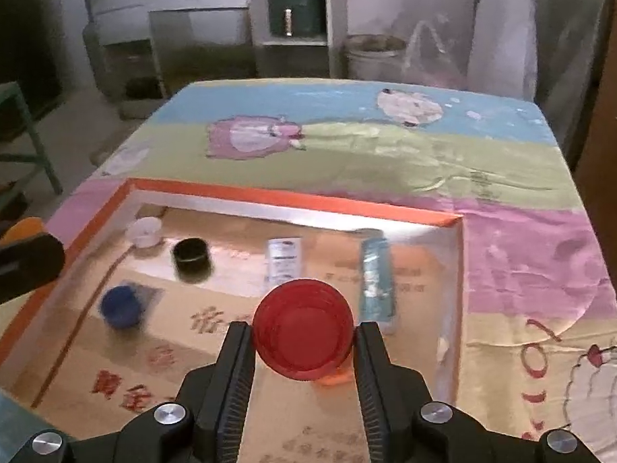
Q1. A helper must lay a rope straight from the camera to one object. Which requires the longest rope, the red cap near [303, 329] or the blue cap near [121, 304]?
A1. the blue cap

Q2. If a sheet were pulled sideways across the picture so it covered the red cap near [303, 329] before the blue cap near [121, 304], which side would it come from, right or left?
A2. right

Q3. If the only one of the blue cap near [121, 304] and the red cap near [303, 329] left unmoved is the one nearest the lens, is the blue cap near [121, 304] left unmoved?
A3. no

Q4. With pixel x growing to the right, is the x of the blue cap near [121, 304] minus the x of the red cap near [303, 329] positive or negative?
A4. negative

